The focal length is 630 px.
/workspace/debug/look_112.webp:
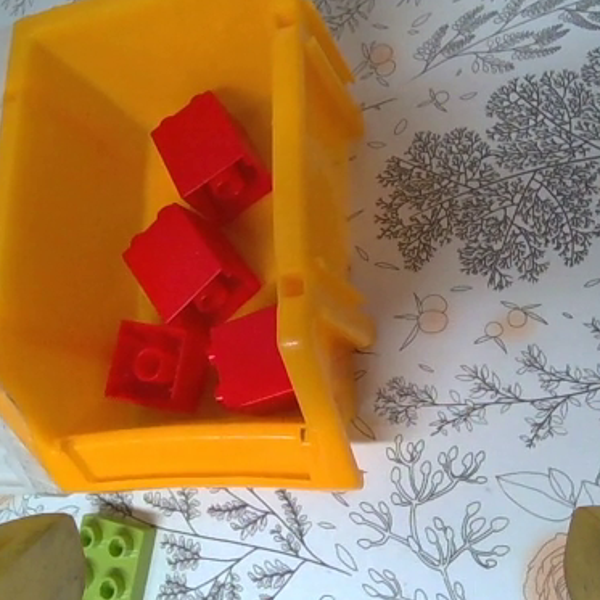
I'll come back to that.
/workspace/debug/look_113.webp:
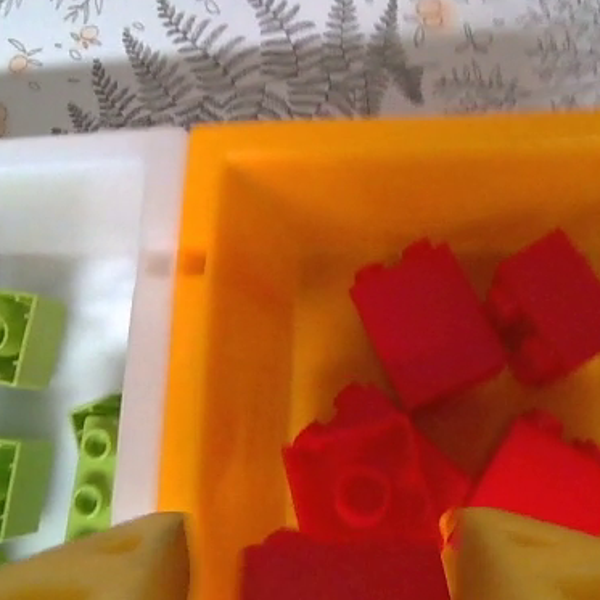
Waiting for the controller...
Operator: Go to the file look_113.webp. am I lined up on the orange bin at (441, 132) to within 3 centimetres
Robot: no
